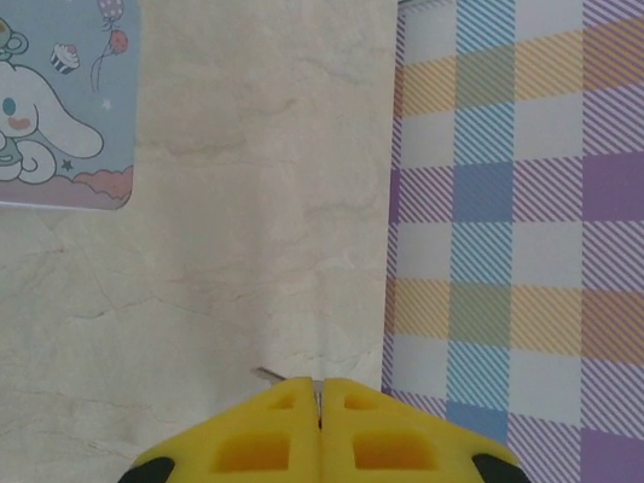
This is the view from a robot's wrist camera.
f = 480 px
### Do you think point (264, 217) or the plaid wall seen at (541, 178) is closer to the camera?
point (264, 217)

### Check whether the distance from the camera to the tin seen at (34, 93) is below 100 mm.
no

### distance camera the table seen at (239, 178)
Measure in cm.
44.9

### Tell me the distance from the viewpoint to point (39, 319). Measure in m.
0.302

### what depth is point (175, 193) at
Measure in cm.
38.9

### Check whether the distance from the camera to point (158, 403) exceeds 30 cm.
yes

